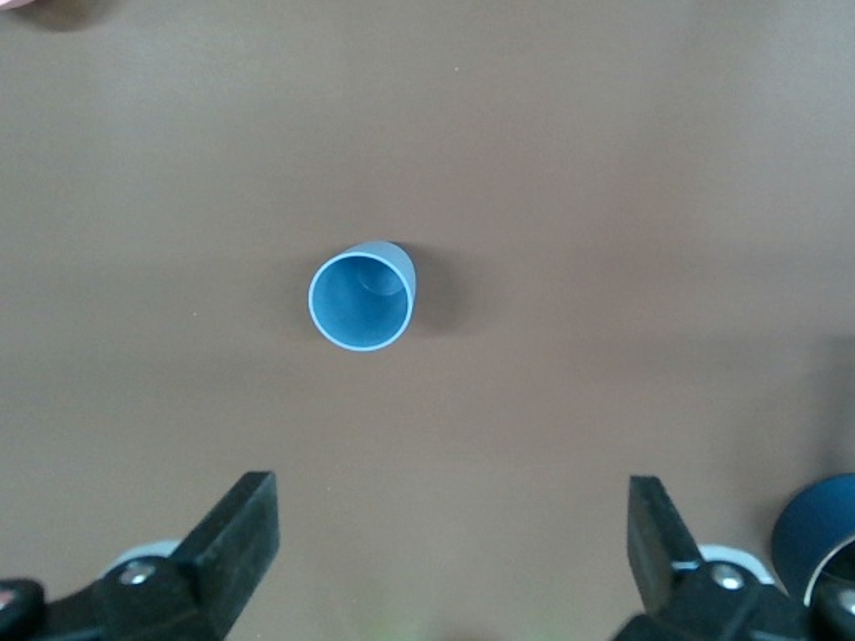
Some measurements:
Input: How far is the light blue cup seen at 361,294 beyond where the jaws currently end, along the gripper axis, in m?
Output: 0.388 metres
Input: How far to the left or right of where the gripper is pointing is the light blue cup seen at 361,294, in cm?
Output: left by 11.0 centimetres
